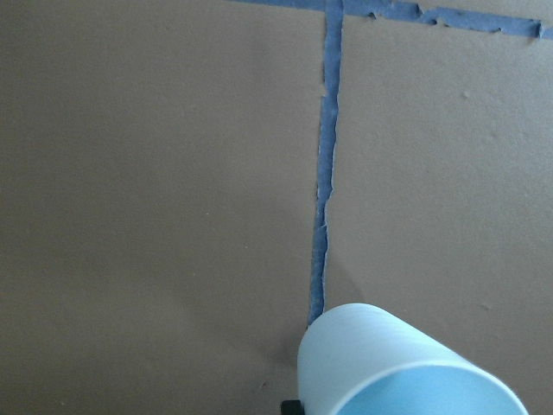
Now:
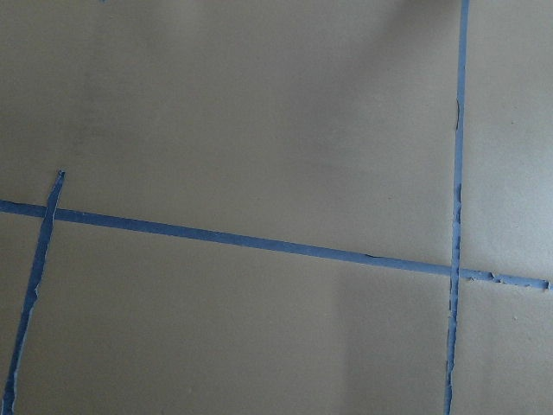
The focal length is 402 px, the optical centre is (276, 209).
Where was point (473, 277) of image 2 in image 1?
[375, 15]
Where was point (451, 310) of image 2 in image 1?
[325, 84]
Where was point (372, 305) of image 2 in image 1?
[140, 77]
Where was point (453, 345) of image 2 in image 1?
[329, 152]
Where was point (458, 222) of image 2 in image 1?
out of view
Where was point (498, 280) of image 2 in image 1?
[430, 19]
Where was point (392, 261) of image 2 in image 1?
out of view
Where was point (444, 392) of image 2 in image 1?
[312, 240]
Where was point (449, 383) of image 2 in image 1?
[322, 223]
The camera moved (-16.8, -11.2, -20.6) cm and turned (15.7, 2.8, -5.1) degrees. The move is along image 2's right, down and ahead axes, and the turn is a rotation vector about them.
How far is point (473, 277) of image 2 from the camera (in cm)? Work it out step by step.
In image 1: (375, 15)
Lens distortion: small
With the camera's turn undone = (375, 15) rotated by (-15.7, -2.8, 5.1) degrees = (358, 146)
Disparity in y = 146 - 277 = -131 px
Pixels from centre = 146 - 209 = -63 px
Depth = (focal length · move down - pixels from centre · move ahead) / disparity = (402 · (-11.2) - (-63) · (-20.6)) / (-131) = (-4502.4 - 1297.8) / (-131) = -5800.2 / (-131) = 44.3 cm
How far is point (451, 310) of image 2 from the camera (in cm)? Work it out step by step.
In image 1: (325, 84)
Lens distortion: small
With the camera's turn undone = (325, 84) rotated by (-15.7, -2.8, 5.1) degrees = (309, 202)
Disparity in x = 309 - 451 = -142 px
Pixels from centre = 309 - 276 = 33 px
Depth = (focal length · move right - pixels from centre · move ahead) / disparity = (402 · (-16.8) - 33 · (-20.6)) / (-142) = (-6753.6 - (-679.8)) / (-142) = -6073.8 / (-142) = 42.8 cm
